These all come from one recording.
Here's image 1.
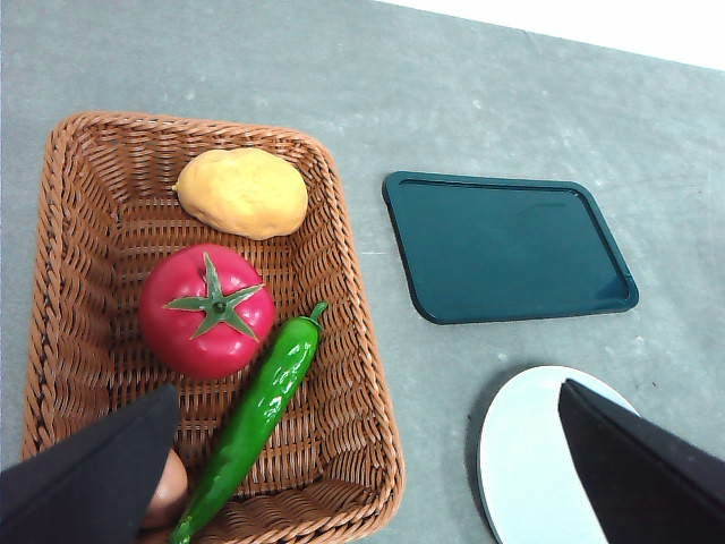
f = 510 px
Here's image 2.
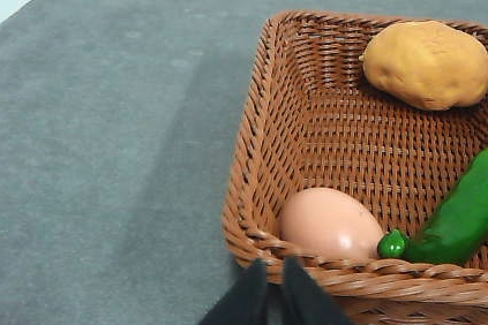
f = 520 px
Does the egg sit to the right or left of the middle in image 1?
left
